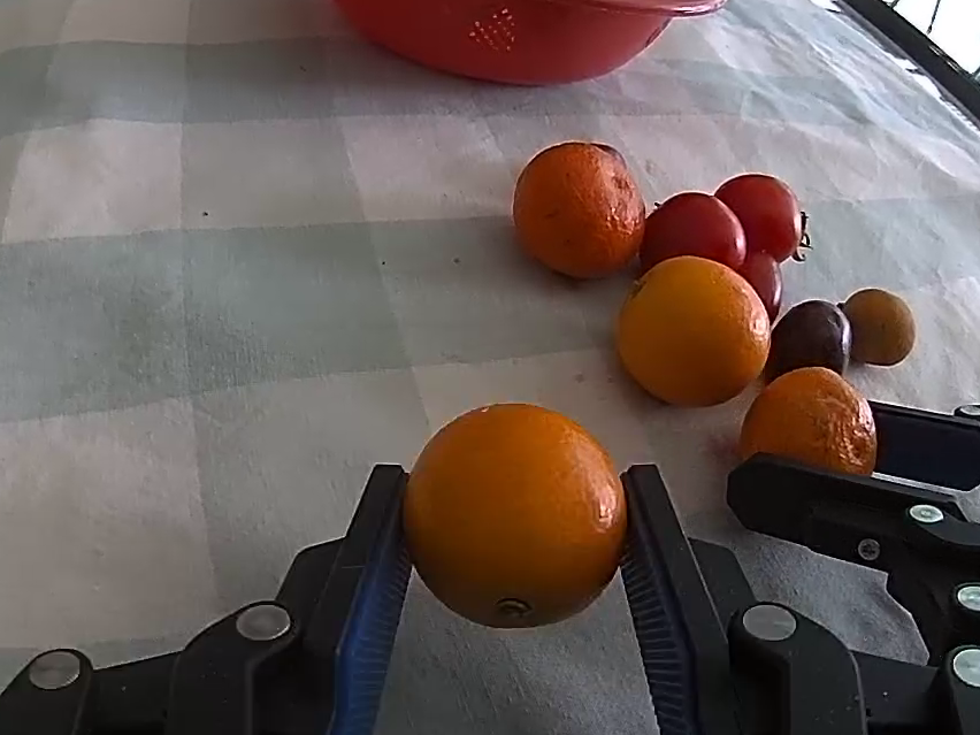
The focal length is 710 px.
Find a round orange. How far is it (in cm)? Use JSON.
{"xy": [512, 512], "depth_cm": 9.8}
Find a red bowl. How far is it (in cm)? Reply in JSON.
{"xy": [480, 8], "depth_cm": 22.4}
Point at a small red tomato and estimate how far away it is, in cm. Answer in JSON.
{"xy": [762, 200], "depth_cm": 22.2}
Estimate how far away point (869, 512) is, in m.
0.130
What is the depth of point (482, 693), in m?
0.123
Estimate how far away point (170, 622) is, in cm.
11.6
